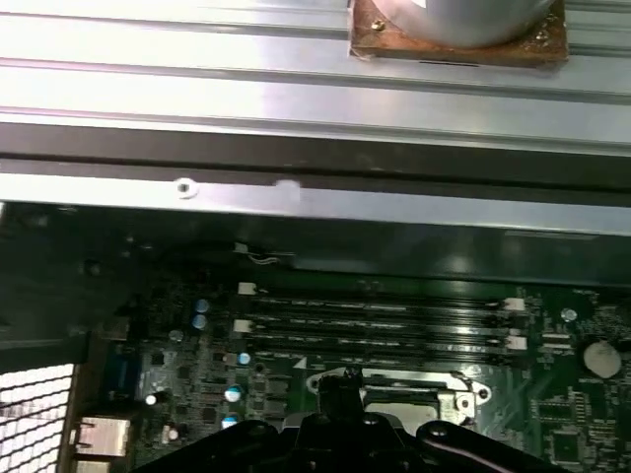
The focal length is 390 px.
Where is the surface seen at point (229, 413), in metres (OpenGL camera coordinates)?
(-0.048, -0.096, -0.218)

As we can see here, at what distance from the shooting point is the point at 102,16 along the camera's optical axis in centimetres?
29.2

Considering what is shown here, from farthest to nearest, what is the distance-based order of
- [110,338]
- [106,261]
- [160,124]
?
[160,124], [110,338], [106,261]

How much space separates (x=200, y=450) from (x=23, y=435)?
0.355 ft

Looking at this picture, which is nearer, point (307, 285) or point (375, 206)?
point (375, 206)

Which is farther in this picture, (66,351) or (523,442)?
(523,442)

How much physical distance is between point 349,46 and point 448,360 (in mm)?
227

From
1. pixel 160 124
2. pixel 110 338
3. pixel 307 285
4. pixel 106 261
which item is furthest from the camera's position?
pixel 160 124

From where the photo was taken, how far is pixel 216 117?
27.1 cm

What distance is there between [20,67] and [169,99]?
0.374 ft

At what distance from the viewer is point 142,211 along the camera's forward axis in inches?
3.55

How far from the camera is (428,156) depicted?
0.088 m

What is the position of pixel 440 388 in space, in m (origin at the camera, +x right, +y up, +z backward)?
(0.070, -0.082, -0.216)

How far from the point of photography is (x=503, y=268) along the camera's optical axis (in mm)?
197

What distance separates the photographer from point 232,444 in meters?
0.104

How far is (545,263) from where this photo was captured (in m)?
0.181

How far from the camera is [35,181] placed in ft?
0.289

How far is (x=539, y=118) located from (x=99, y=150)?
0.940 ft

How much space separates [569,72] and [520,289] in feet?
0.569

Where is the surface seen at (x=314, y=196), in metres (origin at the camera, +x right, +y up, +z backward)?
(0.000, 0.010, -0.088)

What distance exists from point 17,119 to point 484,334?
343 mm

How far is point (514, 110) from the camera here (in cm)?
27.5

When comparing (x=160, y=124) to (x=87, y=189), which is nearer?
(x=87, y=189)
